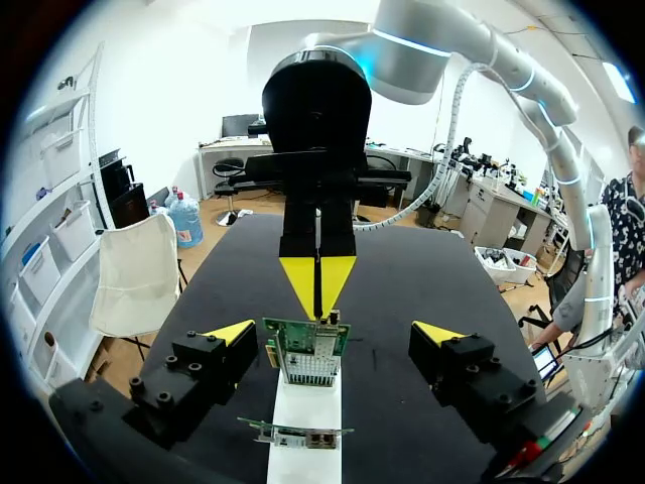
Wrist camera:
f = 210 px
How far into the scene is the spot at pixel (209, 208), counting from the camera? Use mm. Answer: 2324 mm
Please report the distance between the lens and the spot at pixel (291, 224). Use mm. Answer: 135 mm
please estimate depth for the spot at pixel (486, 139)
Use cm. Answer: 214.6 cm
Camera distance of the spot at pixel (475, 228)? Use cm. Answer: 162.7 cm
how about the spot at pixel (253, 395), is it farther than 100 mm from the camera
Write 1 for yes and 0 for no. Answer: 1
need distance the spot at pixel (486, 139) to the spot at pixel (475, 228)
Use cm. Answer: 170.6 cm
